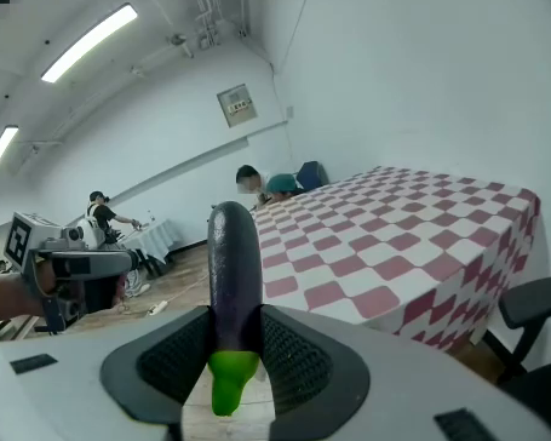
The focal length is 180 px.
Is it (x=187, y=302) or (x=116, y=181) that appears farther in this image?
(x=116, y=181)

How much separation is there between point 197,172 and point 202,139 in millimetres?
539

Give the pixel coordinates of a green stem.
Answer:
[233, 378]

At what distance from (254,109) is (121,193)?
9.008 feet

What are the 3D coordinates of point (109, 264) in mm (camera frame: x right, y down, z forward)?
(-185, 53, 151)

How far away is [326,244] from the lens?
0.60 meters

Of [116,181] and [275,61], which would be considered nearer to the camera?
[275,61]

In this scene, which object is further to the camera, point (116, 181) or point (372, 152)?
point (116, 181)

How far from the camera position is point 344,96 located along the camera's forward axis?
4.068ft

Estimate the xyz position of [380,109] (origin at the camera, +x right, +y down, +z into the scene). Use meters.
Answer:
(0.667, -0.657, 0.978)

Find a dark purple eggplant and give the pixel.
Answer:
[236,265]

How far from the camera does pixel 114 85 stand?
1.75 m

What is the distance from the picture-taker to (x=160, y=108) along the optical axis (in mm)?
2219

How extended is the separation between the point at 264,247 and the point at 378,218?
430 millimetres

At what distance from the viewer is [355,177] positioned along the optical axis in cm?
122.4

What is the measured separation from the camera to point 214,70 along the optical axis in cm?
219.6

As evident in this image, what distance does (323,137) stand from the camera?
1.93 metres

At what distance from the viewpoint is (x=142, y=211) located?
8.921 feet

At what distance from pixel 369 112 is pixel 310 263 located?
1.13m
